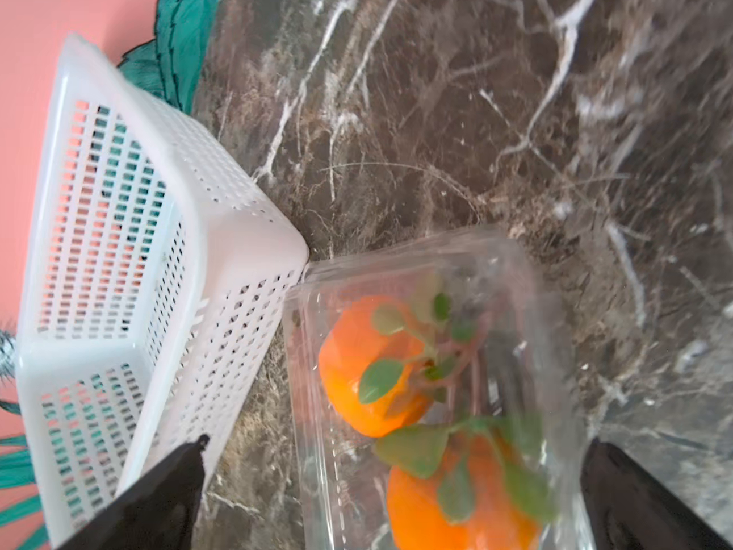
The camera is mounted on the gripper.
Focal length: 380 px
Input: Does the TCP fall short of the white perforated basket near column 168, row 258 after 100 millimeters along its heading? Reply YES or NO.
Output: YES
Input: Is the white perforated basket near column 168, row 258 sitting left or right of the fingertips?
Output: Left
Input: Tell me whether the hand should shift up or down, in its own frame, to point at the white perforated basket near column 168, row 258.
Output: Down
